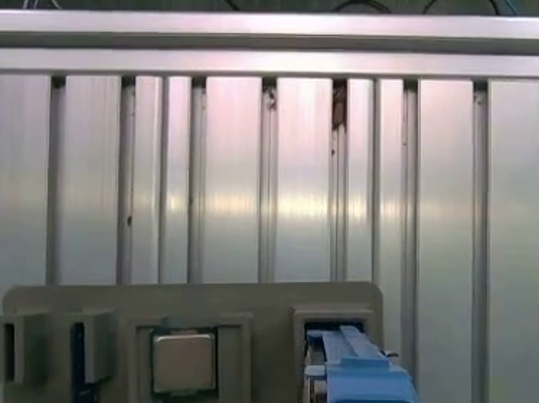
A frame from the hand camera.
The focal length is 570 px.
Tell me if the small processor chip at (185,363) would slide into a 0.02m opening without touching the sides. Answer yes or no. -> No
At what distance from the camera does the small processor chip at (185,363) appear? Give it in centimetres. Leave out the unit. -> 30.2
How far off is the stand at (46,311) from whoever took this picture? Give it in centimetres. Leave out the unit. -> 31.0
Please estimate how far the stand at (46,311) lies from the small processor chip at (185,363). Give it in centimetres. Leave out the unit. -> 8.2
